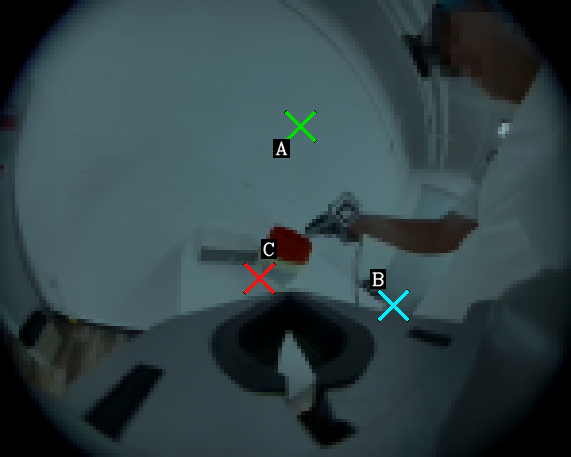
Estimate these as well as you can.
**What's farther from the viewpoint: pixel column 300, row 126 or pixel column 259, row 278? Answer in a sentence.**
Pixel column 300, row 126 is the farther one.

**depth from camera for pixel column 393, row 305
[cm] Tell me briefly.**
Depth: 181.9 centimetres.

